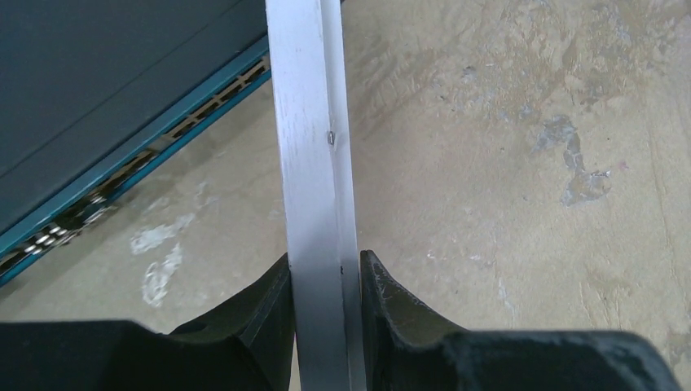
The segment joining the surface at (628, 273) and the white bar at (310, 147) has a length of 8.8 inches.
distance from the surface at (631, 119) to the frame bar at (122, 155) is roughly 10.9 inches
The z-distance from the camera to the frame bar at (122, 155) is 5.3 inches.
The z-distance from the camera to the surface at (631, 119) is 8.5 inches.
From where the picture was taken, the white bar at (310, 147) is about 4.5 inches away.
The surface at (63, 123) has a depth from the camera of 5.1 inches.
Of the surface at (39, 205) and the surface at (651, 340), the one sitting further away is the surface at (651, 340).
